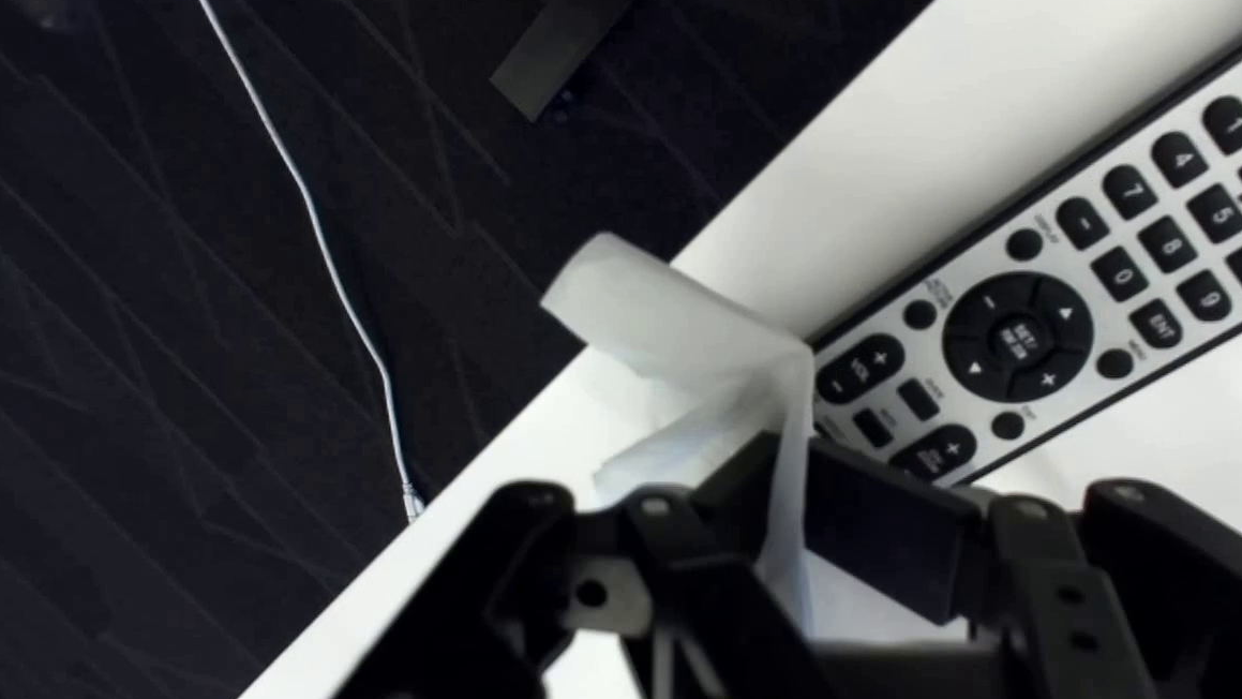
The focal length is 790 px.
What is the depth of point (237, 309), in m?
1.191
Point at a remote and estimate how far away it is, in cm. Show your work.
Position in the image: (1081, 266)
Endpoints: (1048, 192), (1167, 368)
Apparent span = √((1167 − 1048)² + (368 − 192)²) = 212 px
True span ≈ 4.7 cm
Distance = focal length × true span / apparent span = 790 × 4.7 / 212 = 17.5 cm
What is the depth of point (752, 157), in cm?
93.1
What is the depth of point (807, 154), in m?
0.186
